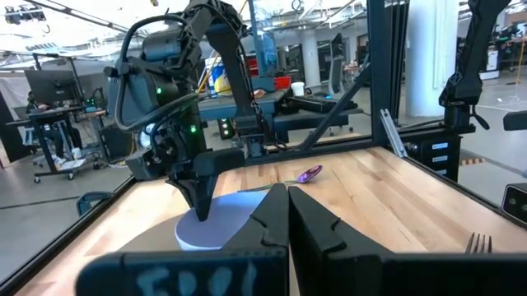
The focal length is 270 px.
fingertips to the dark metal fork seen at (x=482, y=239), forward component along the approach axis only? roughly 18.4 cm
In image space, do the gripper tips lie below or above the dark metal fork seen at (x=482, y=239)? above
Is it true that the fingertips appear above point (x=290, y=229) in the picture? yes
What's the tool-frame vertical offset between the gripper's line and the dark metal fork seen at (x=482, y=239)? down by 16.8 cm
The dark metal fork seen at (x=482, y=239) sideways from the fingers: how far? right by 26.7 cm
